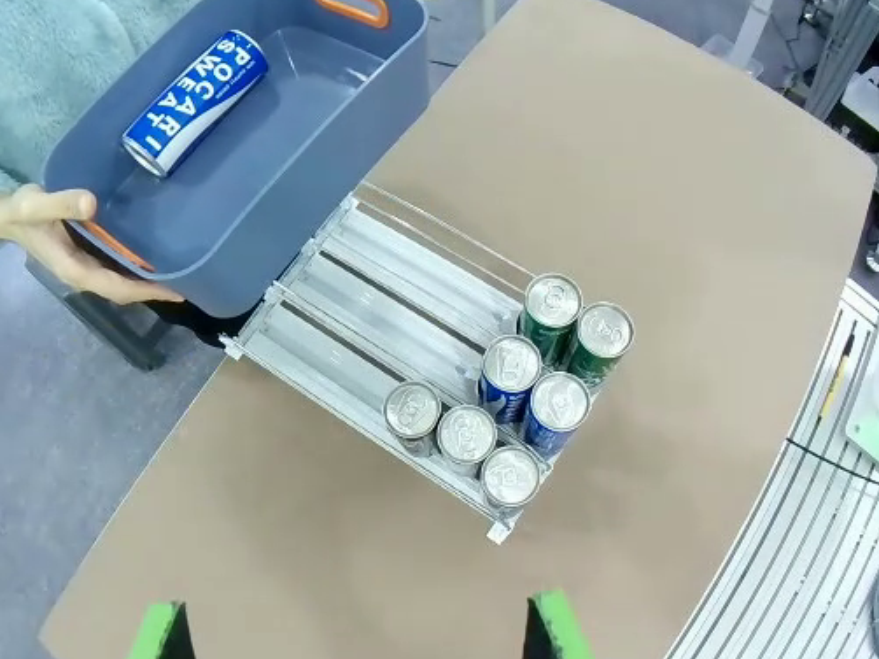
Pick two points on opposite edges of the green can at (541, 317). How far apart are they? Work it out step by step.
Real size ≈ 4.7 cm
Opposite edges: (523, 312), (573, 327)
Size in pixels = √((573 − 523)² + (327 − 312)²) = 52 px
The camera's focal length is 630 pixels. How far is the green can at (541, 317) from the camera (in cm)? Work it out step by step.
Distance = focal length × real size / size in pixels = 630 × 4.7 / 52 = 56.9 cm
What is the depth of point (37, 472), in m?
1.732
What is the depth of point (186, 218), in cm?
48.3
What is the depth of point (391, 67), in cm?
39.3
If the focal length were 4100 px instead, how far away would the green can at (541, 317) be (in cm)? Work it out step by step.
Distance = focal length × real size / size in pixels = 4100 × 4.7 / 52 = 370.6 cm
